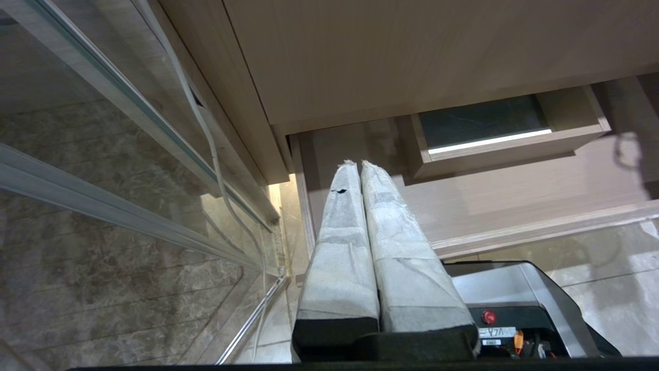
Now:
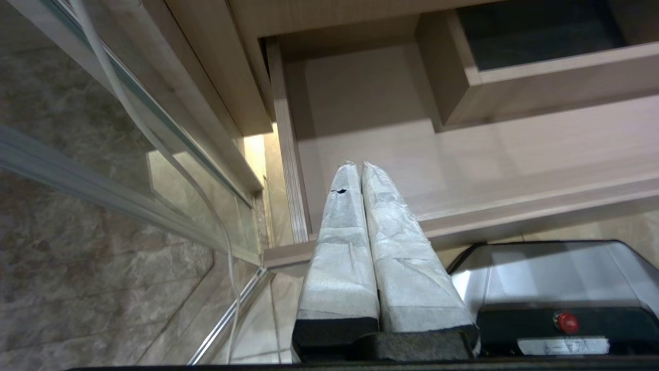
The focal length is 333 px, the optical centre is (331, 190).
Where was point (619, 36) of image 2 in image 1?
[537, 112]
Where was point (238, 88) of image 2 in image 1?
[271, 160]
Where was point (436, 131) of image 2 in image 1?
[406, 184]
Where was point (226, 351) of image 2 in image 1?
[254, 340]
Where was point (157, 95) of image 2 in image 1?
[234, 183]
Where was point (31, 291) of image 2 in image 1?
[106, 295]
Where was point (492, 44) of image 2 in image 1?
[448, 118]
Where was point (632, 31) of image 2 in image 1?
[546, 110]
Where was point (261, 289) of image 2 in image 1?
[279, 294]
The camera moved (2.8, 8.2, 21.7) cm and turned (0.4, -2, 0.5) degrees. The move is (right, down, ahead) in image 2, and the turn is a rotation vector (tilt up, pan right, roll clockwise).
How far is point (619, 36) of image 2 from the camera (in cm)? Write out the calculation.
Same point in image 1: (537, 112)
Lens distortion: small
Without the rotation = (537, 112) rotated by (-0.4, 2, -0.5) degrees = (552, 111)
Disparity in y = 111 − 36 = 75 px
Pixels from centre = 111 − 190 = -79 px
Depth = (focal length × move down − pixels from centre × move ahead) ÷ disparity = (333 × 8.2 − (-79) × 21.7) ÷ 75 = (2730.6 − (-1714.3)) ÷ 75 = 4444.9 ÷ 75 = 59.3 cm
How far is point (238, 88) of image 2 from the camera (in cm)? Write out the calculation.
Same point in image 1: (271, 160)
Lens distortion: small
Without the rotation = (271, 160) rotated by (-0.4, 2, -0.5) degrees = (283, 163)
Disparity in y = 163 − 88 = 75 px
Pixels from centre = 163 − 190 = -27 px
Depth = (focal length × move down − pixels from centre × move ahead) ÷ disparity = (333 × 8.2 − (-27) × 21.7) ÷ 75 = (2730.6 − (-585.9)) ÷ 75 = 3316.5 ÷ 75 = 44.2 cm
